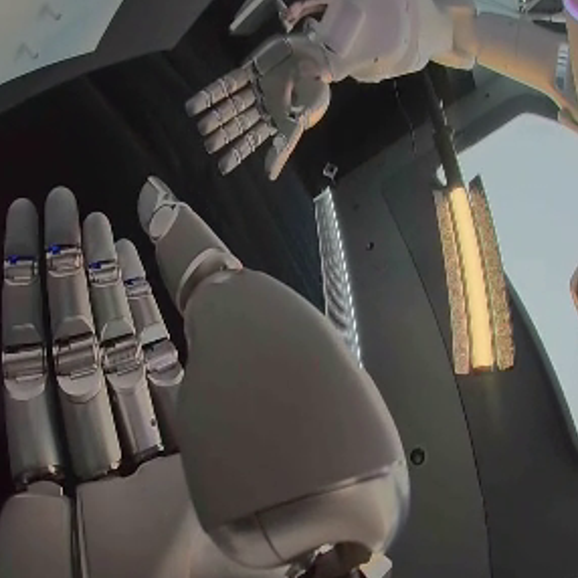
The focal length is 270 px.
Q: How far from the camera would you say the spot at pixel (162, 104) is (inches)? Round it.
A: Depth: 38in.
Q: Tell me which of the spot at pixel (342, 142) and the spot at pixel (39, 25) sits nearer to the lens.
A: I'd say the spot at pixel (39, 25).
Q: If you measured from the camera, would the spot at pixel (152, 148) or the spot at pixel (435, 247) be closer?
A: The spot at pixel (152, 148) is closest.
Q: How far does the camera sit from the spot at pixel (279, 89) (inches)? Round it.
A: The spot at pixel (279, 89) sits about 12in away.
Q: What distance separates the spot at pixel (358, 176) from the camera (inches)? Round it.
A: Somewhere near 127in.
